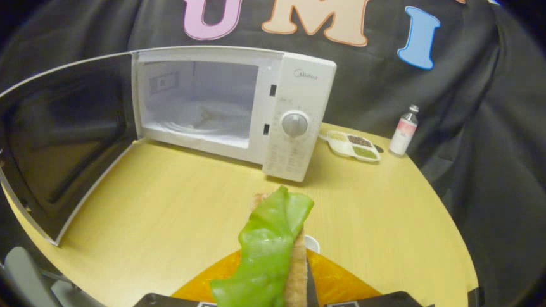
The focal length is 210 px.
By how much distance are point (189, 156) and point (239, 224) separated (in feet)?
0.729

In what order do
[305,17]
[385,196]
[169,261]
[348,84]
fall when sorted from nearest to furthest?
[169,261]
[385,196]
[305,17]
[348,84]

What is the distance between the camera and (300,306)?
6.6 centimetres

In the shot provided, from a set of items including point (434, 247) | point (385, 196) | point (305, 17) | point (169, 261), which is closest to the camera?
point (169, 261)

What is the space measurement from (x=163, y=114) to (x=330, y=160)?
44.1 centimetres

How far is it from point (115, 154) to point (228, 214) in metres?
0.316

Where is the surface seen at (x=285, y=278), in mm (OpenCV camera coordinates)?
(6, 64, 76)

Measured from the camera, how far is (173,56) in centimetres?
30.4

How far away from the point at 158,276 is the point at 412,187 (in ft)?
2.034

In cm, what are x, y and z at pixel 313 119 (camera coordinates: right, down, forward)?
(6.6, -6.3, 31.8)

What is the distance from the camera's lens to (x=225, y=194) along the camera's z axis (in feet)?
1.113

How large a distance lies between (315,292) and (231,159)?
0.383 m

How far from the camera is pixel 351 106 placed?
0.710 metres

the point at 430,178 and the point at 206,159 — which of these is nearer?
the point at 206,159

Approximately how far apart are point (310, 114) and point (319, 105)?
0.023 meters

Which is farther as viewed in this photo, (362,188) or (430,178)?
(430,178)

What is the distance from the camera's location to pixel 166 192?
12.29 inches

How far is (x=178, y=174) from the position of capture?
14.20 inches

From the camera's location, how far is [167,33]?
617 millimetres

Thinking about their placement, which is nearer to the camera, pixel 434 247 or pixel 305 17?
pixel 434 247

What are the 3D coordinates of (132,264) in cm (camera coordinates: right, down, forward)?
(-18.7, 16.1, 17.8)

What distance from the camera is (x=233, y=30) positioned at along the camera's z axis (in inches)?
23.73

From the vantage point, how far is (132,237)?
0.707ft
